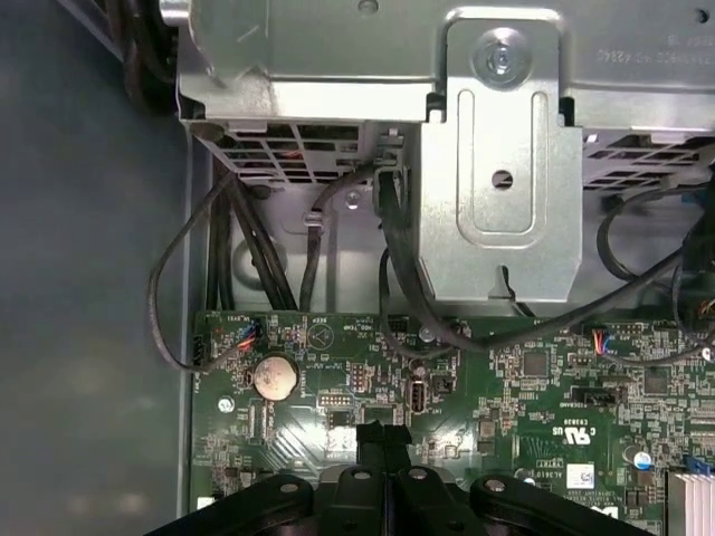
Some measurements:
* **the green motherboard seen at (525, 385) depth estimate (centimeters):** 21.2
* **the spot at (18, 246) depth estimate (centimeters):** 10.3
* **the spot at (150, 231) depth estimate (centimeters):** 17.0
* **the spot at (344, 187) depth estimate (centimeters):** 21.0
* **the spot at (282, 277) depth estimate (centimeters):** 22.3
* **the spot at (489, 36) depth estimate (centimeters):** 13.2
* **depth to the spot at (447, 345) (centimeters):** 21.3
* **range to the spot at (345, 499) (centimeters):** 9.9
